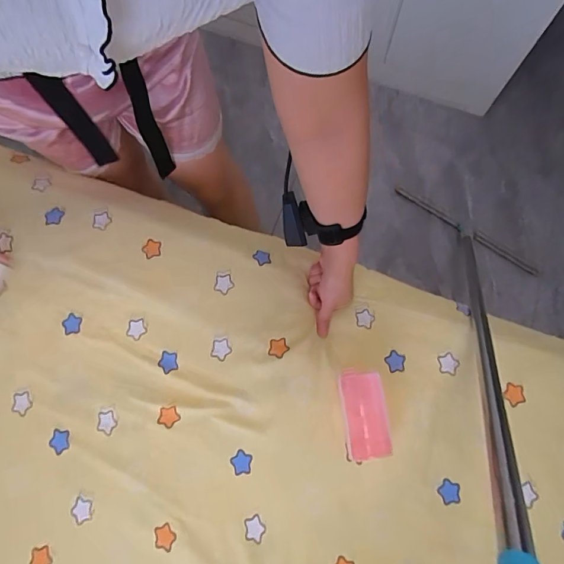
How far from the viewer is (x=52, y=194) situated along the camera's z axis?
0.663 metres

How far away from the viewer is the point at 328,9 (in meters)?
0.284

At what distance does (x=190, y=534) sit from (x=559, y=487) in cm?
49.8

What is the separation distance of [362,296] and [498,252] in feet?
2.385

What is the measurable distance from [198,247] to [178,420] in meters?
0.258

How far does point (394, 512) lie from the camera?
542 millimetres

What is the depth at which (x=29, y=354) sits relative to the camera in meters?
0.599

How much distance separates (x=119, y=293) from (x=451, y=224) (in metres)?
0.978

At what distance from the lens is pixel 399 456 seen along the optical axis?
0.557 m

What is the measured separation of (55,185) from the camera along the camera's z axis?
2.199 ft

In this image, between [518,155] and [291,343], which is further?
[518,155]

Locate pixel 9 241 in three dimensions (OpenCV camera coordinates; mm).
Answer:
(-434, -65, 645)

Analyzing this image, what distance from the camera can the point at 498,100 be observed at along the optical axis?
124.2 centimetres

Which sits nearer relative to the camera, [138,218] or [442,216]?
[138,218]

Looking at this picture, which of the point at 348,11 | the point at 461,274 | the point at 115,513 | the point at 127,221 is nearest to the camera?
the point at 348,11

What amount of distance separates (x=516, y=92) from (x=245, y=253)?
108.7 centimetres

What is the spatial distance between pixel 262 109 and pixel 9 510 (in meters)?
1.188

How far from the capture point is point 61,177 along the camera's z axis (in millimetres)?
678

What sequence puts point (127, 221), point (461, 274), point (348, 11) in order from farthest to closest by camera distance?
point (461, 274) > point (127, 221) > point (348, 11)

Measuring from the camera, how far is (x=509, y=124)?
3.992 feet

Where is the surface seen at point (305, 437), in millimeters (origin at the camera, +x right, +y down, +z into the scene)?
(33, 219, 571)

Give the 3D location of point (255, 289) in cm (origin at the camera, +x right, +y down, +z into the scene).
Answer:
(-4.1, 1.1, 62.3)

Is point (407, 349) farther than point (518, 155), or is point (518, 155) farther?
point (518, 155)
